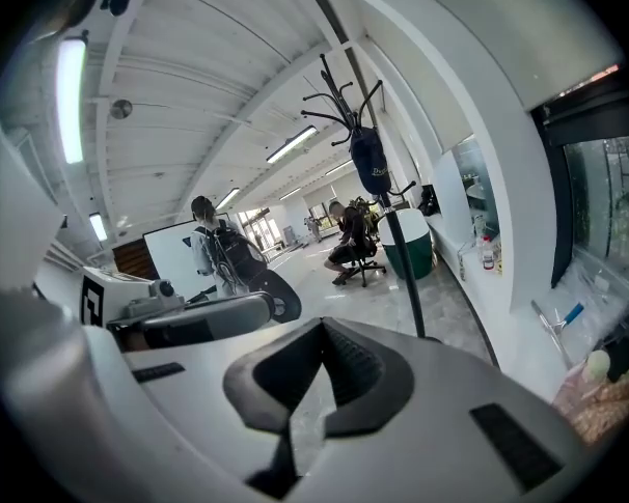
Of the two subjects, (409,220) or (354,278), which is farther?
(354,278)

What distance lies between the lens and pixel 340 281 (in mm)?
2407

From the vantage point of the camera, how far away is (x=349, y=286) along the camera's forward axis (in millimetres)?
2253

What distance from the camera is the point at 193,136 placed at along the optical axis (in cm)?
163.4

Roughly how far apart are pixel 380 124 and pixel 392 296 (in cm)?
321.6

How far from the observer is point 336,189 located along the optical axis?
4.23 m

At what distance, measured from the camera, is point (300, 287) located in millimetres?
3024

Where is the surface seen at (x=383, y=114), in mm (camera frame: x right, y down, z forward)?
(1263, -2523, 2146)

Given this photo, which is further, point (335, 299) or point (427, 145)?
point (335, 299)

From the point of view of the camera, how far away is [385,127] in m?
2.24

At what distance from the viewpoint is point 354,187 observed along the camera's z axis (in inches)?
159.61

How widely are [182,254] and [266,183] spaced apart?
128.07 inches

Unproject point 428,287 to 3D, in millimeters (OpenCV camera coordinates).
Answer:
(1194, 400, 1422)

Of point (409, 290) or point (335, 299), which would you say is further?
point (335, 299)

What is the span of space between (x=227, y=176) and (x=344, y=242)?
127.02 inches

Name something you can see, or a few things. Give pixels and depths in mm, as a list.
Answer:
- cap (368, 161): 526 mm
- rack (406, 264): 695 mm

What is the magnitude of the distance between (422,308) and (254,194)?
4.75 metres

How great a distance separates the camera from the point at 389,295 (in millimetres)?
1652
